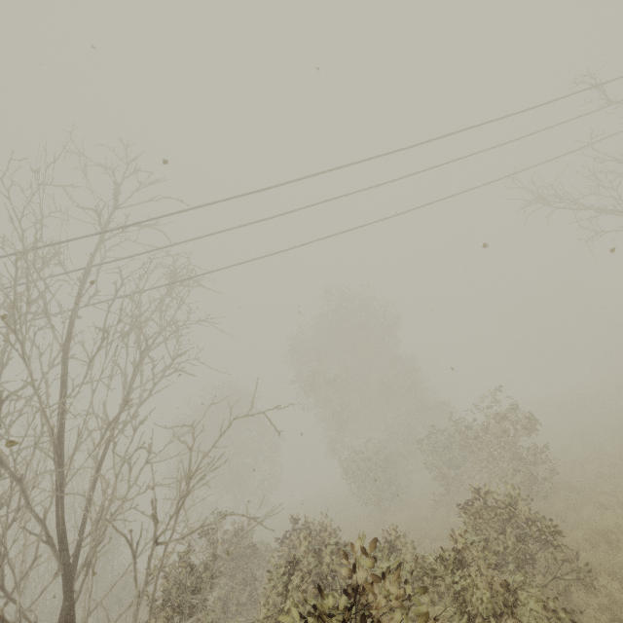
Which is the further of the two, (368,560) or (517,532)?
(517,532)

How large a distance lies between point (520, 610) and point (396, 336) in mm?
25200

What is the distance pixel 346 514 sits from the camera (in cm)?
2172

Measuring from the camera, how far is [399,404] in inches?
977

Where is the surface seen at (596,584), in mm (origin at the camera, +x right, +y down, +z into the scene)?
(5649, 5417, 6180)

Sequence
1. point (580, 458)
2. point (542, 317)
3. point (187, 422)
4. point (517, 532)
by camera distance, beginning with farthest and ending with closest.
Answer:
point (542, 317) → point (187, 422) → point (580, 458) → point (517, 532)

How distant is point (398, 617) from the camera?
127 inches

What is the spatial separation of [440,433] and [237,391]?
77.2 feet

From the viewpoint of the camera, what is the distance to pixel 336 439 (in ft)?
86.7

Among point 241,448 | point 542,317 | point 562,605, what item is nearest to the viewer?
point 562,605

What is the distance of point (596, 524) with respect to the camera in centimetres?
829

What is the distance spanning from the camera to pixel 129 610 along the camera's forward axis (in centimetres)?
1817

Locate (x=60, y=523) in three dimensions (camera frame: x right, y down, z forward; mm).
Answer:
(-4369, 3690, 5430)

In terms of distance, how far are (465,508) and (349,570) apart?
614 cm

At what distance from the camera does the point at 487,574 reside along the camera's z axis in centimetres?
461

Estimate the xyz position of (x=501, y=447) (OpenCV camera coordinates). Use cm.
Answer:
(789, 563, 1291)

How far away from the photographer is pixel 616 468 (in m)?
11.6

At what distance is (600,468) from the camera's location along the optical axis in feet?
39.2

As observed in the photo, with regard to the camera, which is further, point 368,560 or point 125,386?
point 125,386

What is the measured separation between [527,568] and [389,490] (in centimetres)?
1351

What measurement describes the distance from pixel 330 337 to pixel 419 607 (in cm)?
2713

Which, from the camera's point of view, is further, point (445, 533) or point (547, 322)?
point (547, 322)
